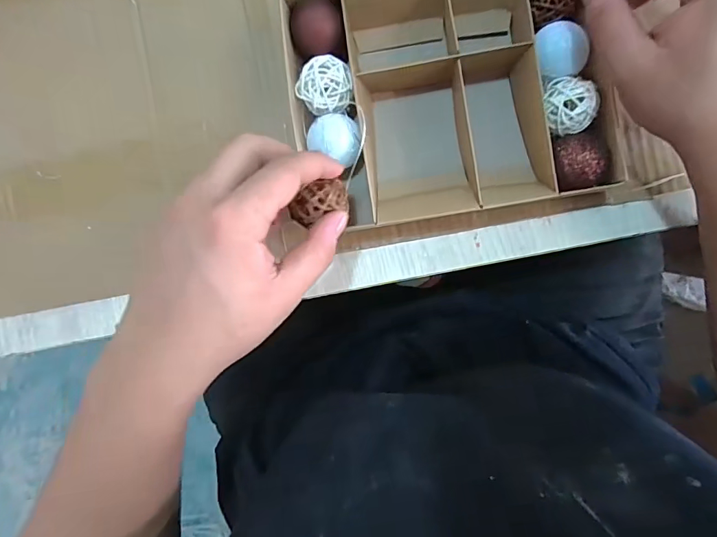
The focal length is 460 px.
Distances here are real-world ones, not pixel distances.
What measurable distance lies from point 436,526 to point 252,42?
1.118 feet

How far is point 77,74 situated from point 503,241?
1.162 ft

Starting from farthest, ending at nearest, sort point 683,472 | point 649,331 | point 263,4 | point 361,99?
point 649,331 > point 263,4 > point 361,99 > point 683,472

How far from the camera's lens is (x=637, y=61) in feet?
0.78

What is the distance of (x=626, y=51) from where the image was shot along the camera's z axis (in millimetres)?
240

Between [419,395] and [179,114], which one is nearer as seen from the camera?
[419,395]

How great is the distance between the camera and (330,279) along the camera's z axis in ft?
1.15

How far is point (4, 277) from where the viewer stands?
378 millimetres

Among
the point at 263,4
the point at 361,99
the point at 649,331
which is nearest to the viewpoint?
the point at 361,99

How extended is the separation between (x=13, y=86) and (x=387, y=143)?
0.968 feet

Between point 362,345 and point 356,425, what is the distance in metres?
0.11

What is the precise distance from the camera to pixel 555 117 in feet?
0.96

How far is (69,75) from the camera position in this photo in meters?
0.36

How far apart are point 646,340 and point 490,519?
304 mm

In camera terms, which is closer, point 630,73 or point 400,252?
point 630,73

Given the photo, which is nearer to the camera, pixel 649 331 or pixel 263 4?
pixel 263 4

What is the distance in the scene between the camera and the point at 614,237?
0.33 m

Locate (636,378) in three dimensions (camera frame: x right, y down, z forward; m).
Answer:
(0.261, 0.101, 0.419)

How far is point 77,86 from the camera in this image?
1.180ft

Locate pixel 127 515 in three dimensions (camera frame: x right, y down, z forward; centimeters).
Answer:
(-12.1, 13.0, 25.3)

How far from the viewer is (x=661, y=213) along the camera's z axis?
0.32 meters

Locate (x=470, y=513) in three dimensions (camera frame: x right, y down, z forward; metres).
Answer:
(0.058, 0.125, 0.236)

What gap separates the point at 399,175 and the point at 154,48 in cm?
21.7
